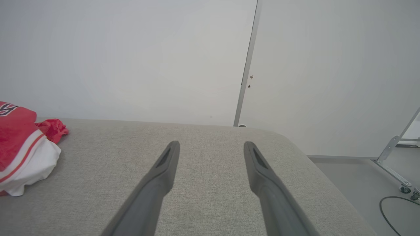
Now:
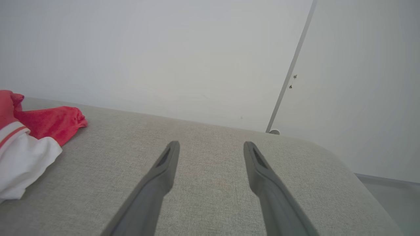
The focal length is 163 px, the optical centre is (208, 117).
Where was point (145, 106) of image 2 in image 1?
[121, 115]
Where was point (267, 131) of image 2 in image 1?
[235, 125]
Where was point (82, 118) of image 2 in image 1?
[63, 127]
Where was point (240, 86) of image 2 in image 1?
[205, 89]
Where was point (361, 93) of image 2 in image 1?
[306, 86]
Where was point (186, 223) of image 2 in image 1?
hidden
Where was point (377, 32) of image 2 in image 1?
[310, 36]
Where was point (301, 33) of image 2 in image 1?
[249, 41]
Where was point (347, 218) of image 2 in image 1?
[287, 177]
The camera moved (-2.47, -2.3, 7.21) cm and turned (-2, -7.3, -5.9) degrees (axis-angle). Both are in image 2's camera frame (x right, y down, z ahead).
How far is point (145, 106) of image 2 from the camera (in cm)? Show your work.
In image 1: (121, 115)
Lens distortion: small
Corrected for the turn = (121, 115) rotated by (2, 7.3, 5.9) degrees = (147, 102)
Parallax in y = 102 − 106 = -4 px, too small to triangulate
Depth by eye ≈ 58.8 cm
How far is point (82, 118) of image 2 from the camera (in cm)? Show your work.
In image 1: (63, 127)
Lens distortion: too large to triangulate
Depth by eye ≈ 30.4 cm
